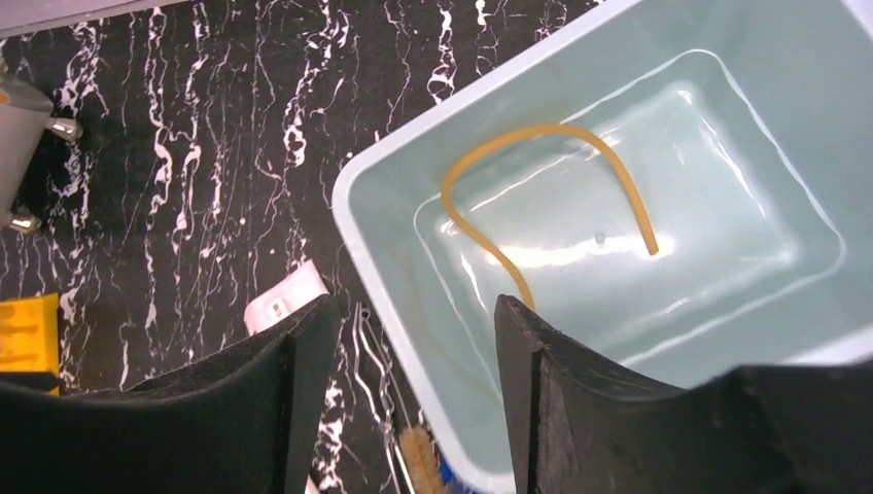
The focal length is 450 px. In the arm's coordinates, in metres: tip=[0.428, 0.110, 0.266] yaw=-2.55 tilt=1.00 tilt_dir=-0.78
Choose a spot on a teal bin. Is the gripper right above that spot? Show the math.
Teal bin: pixel (717, 86)
Spot straight below the gripper: (510, 297)
Error right in the image ≈ 0.163 m
Error up in the image ≈ 0.156 m
Image right, in the arm's axes = (cos(yaw), sin(yaw)) = (cos(-2.55), sin(-2.55)) = (-0.830, -0.558)
Image up, in the arm's axes = (-sin(yaw), cos(yaw)) = (0.558, -0.830)
Move = error right × image right + error up × image up = 0.163 × (-0.830, -0.558) + 0.156 × (0.558, -0.830) = (-0.048, -0.220) m
Target = tip + move = (0.428, 0.110) + (-0.048, -0.220) = (0.380, -0.110) m
Length of the move = √((-0.048)² + (-0.220)²) = 0.225 m
Lined up (within 0.02 m)? 0.225 ≥ 0.02, so no
